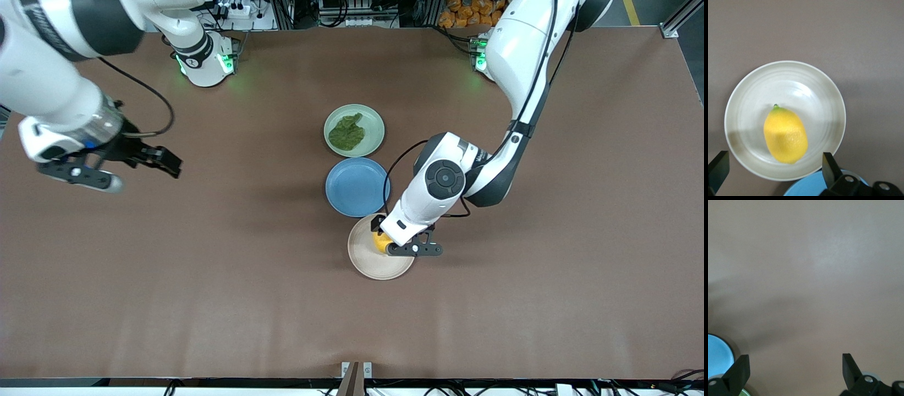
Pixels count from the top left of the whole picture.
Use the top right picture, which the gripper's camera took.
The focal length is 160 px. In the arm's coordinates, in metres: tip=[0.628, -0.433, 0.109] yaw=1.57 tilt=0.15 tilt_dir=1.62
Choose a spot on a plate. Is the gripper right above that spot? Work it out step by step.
Plate: at (817, 90)
Spot straight below the gripper: (772, 142)
Error right in the picture ≈ 0.079 m
Error up in the picture ≈ 0.068 m
Picture right, in the arm's axes = (cos(yaw), sin(yaw)) = (cos(1.57), sin(1.57)) = (0.001, 1.000)
Picture up, in the arm's axes = (-sin(yaw), cos(yaw)) = (-1.000, 0.001)
Move = error right × picture right + error up × picture up = 0.079 × (0.001, 1.000) + 0.068 × (-1.000, 0.001) = (-0.068, 0.079) m
Goal = tip + move = (0.628, -0.433) + (-0.068, 0.079) = (0.560, -0.354) m
Distance to move = √((-0.068)² + 0.079²) = 0.104 m
Lined up (within 0.02 m)? 0.104 ≥ 0.02, so no
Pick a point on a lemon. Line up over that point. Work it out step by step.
Lemon: at (785, 134)
Spot straight below the gripper: (772, 142)
Error right in the picture ≈ 0.018 m
Error up in the picture ≈ 0.011 m
Picture right, in the arm's axes = (cos(yaw), sin(yaw)) = (cos(1.57), sin(1.57)) = (0.001, 1.000)
Picture up, in the arm's axes = (-sin(yaw), cos(yaw)) = (-1.000, 0.001)
Move = error right × picture right + error up × picture up = 0.018 × (0.001, 1.000) + 0.011 × (-1.000, 0.001) = (-0.011, 0.018) m
Goal = tip + move = (0.628, -0.433) + (-0.011, 0.018) = (0.617, -0.415) m
Distance to move = √((-0.011)² + 0.018²) = 0.021 m
Lined up before the move (within 0.02 m)? 0.021 ≥ 0.02, so no
